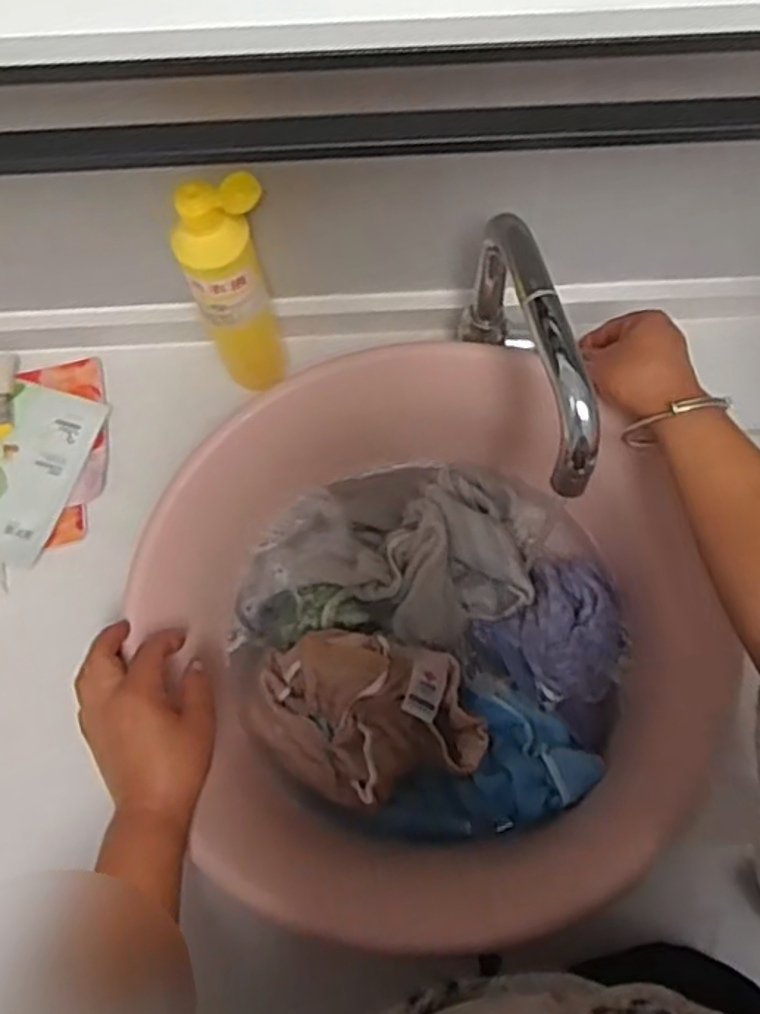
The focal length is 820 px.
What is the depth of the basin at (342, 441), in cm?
63.4
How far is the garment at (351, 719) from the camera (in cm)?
64.3
